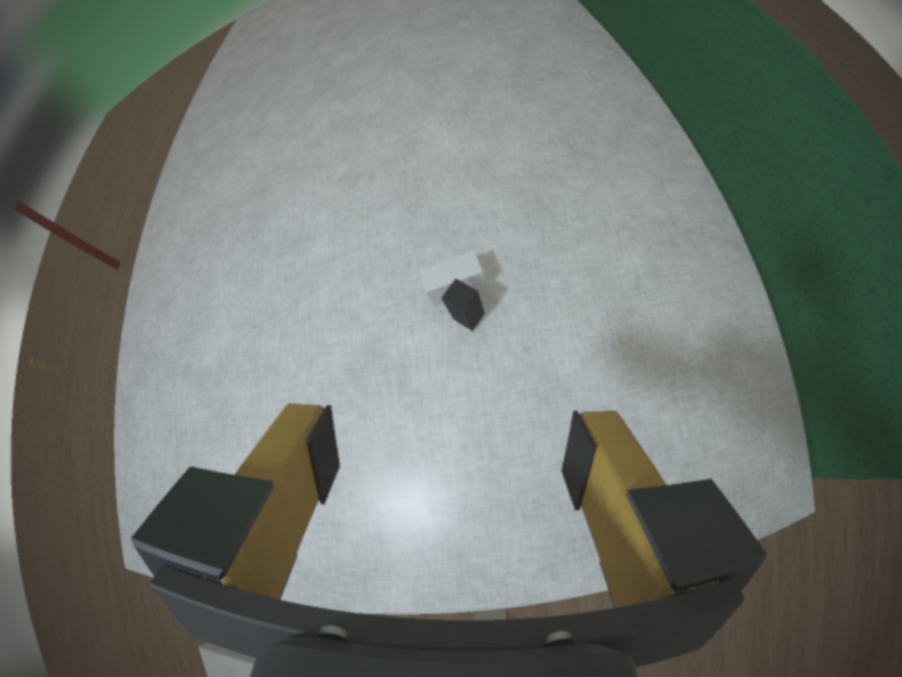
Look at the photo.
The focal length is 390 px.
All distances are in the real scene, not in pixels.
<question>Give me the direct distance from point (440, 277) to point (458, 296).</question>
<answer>0.046 m</answer>
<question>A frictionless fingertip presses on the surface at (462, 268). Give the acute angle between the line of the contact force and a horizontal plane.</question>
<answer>89°</answer>
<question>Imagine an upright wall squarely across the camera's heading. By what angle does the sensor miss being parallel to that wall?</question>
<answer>70°</answer>
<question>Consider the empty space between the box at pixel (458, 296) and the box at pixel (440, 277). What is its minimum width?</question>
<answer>0.007 m</answer>
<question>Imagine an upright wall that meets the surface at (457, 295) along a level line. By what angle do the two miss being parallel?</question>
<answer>89°</answer>
